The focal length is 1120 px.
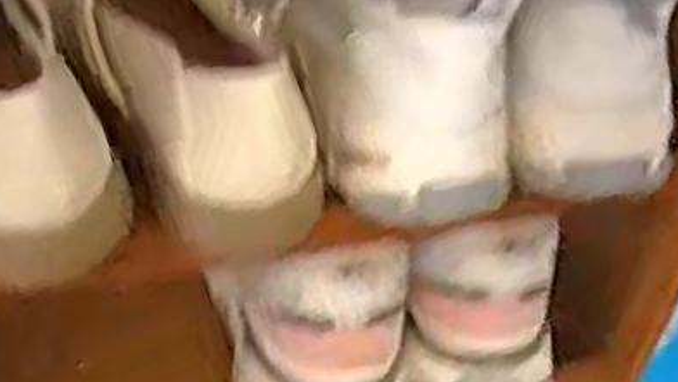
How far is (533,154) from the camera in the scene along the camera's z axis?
0.51m

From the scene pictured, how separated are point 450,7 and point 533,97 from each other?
0.214 feet

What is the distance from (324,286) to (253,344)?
7.3 centimetres

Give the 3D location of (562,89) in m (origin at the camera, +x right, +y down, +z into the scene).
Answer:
(0.097, -0.045, 0.500)

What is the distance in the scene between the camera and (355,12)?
0.47 meters

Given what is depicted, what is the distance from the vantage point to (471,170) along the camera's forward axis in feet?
1.56

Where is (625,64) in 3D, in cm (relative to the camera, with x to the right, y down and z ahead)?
(12.3, -5.5, 49.9)

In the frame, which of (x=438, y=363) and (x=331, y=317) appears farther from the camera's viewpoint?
(x=438, y=363)

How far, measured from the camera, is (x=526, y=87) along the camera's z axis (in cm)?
50.0

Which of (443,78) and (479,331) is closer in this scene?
(443,78)

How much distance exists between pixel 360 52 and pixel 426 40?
0.093 feet

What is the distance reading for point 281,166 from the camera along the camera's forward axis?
17.51 inches

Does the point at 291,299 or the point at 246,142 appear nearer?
the point at 246,142

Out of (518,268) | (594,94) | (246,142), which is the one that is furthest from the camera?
(518,268)

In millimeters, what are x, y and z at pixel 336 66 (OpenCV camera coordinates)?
(-1, -54, 487)

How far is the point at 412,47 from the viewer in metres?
0.46

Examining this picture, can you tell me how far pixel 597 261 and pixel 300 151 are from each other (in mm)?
209

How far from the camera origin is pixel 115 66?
0.48 metres

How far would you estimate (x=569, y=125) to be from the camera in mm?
502

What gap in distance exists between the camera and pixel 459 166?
1.554ft

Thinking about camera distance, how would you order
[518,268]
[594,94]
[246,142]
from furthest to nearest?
[518,268]
[594,94]
[246,142]

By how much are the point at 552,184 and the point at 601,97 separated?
0.141 feet
